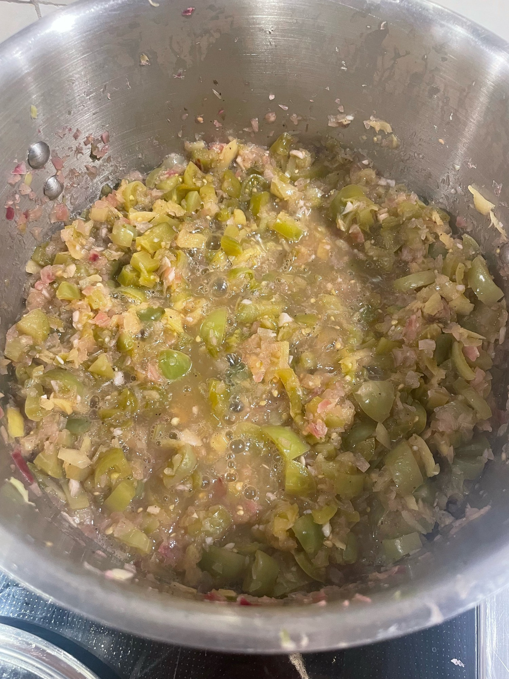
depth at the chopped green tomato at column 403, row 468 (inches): 11
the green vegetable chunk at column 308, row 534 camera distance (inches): 10
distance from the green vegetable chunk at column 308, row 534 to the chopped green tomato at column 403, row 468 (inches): 2
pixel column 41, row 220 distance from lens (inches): 13
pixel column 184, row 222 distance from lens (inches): 14
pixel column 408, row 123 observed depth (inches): 13
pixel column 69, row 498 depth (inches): 11
